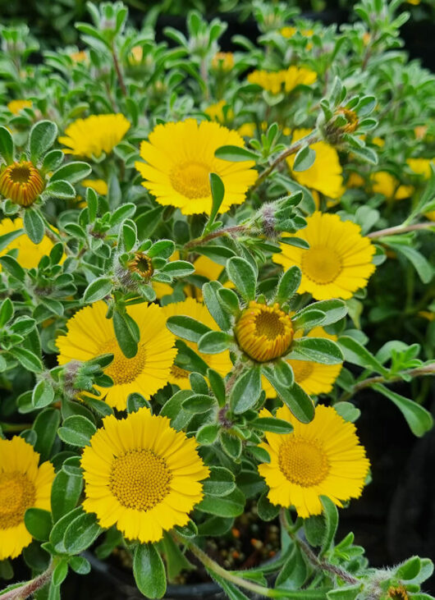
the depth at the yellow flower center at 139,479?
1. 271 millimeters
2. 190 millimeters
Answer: 1
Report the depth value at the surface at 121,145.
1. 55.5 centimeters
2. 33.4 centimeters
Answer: 2
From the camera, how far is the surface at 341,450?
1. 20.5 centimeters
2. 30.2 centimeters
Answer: 2
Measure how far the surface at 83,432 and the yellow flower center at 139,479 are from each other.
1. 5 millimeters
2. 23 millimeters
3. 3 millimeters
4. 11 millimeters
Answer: 2
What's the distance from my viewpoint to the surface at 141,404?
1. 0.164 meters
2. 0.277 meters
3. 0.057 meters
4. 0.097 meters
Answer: 2
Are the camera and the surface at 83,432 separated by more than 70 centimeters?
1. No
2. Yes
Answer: 1
